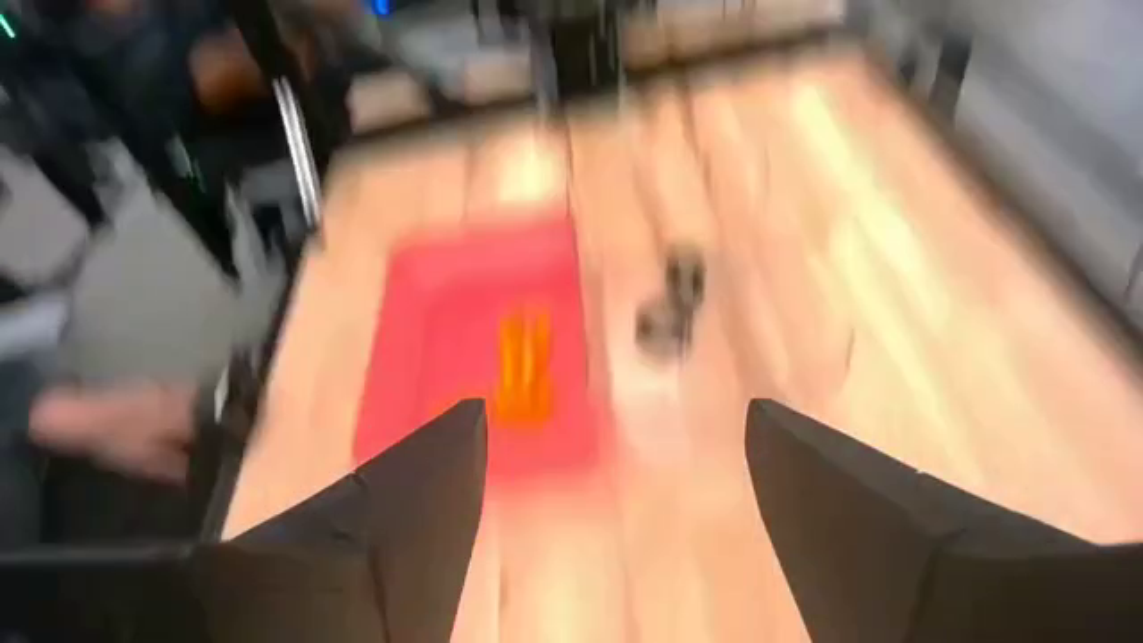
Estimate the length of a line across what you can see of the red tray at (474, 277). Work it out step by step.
Real size ≈ 18.9 cm
Opposite edges: (369, 368), (585, 339)
Size in pixels = √((585 - 369)² + (368 - 339)²) = 218 px
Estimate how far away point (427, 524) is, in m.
0.072
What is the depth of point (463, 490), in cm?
8.7
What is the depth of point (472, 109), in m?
0.791
